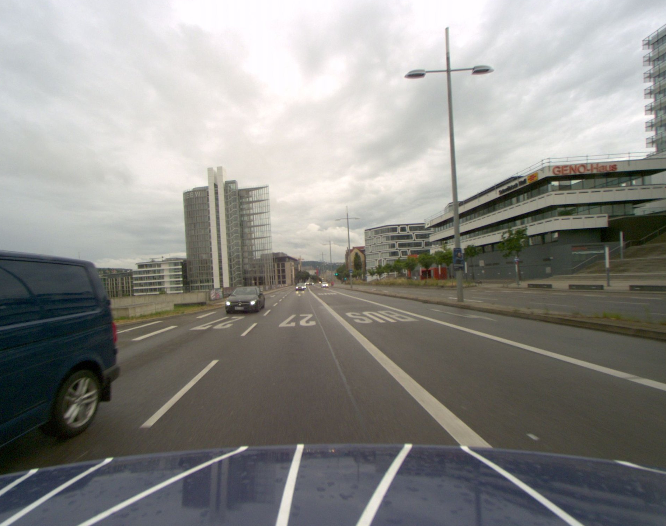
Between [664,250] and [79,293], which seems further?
[664,250]

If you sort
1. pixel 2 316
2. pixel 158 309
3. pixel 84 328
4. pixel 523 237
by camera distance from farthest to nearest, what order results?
pixel 523 237 > pixel 158 309 > pixel 84 328 > pixel 2 316

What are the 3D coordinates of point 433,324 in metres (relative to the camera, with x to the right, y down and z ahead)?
(3.42, 2.21, 11.51)

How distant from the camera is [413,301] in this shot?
888 inches

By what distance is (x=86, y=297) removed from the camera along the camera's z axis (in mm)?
3496

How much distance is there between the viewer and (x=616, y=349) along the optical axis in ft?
24.7

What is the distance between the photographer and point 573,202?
53.4 meters

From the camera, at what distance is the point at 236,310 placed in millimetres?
15952

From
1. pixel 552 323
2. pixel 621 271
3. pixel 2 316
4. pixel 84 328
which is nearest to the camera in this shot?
pixel 2 316

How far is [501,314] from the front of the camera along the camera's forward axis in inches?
505

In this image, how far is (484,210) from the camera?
7302 cm

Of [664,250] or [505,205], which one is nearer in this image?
[664,250]

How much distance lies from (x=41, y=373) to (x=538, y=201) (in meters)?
64.9

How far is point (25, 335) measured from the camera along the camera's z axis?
8.38 feet

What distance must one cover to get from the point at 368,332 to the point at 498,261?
69383mm

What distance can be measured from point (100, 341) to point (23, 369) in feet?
3.57

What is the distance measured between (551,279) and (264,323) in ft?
169

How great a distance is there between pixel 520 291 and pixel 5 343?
35723mm

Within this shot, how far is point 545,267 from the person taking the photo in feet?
191

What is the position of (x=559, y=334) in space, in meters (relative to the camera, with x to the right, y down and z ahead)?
(6.10, 1.99, 9.33)

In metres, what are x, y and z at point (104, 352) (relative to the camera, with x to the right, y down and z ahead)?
(-2.83, 1.10, 3.58)

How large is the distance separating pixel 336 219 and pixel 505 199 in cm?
3365

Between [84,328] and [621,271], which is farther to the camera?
[621,271]
